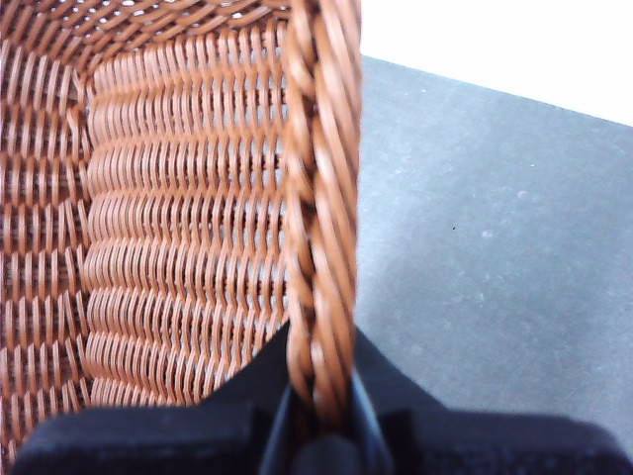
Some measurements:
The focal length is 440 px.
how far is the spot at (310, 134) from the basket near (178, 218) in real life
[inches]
roughly 5.0 inches
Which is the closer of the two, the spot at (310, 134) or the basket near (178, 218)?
the spot at (310, 134)
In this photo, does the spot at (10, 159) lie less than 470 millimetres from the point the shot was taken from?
yes
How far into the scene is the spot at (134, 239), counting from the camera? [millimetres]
roughly 212 millimetres
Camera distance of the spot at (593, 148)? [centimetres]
roughly 62.7 centimetres
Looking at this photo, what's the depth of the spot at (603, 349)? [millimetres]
roughly 466 millimetres
